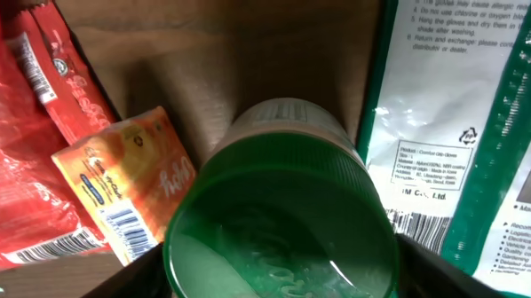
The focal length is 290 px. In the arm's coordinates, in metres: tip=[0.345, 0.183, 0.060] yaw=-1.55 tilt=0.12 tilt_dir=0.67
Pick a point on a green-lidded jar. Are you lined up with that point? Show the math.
Green-lidded jar: pixel (281, 247)
Spot straight below the gripper: (274, 264)
Offset right in the image ≈ 0.002 m
Offset up in the image ≈ 0.016 m
Image right, in the arm's axes = (cos(yaw), sin(yaw)) = (cos(-1.55), sin(-1.55)) = (0.021, -1.000)
Image up, in the arm's axes = (-sin(yaw), cos(yaw)) = (1.000, 0.021)
Move = offset right × image right + offset up × image up = 0.002 × (0.021, -1.000) + 0.016 × (1.000, 0.021) = (0.016, -0.002) m
Goal = tip + move = (0.345, 0.183) + (0.016, -0.002) = (0.361, 0.181) m
Distance to move = √(0.016² + (-0.002)²) = 0.016 m
Lined up (within 0.02 m)? 0.016 < 0.02, so yes
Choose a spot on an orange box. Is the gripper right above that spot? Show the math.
Orange box: pixel (127, 168)
Spot straight below the gripper: (274, 264)
Offset right in the image ≈ -0.060 m
Offset up in the image ≈ 0.023 m
Image right, in the arm's axes = (cos(yaw), sin(yaw)) = (cos(-1.55), sin(-1.55)) = (0.021, -1.000)
Image up, in the arm's axes = (-sin(yaw), cos(yaw)) = (1.000, 0.021)
Move = offset right × image right + offset up × image up = -0.060 × (0.021, -1.000) + 0.023 × (1.000, 0.021) = (0.022, 0.060) m
Goal = tip + move = (0.345, 0.183) + (0.022, 0.060) = (0.367, 0.243) m
Distance to move = √(0.022² + 0.060²) = 0.064 m
Lined up (within 0.02 m)? 0.064 ≥ 0.02, so no
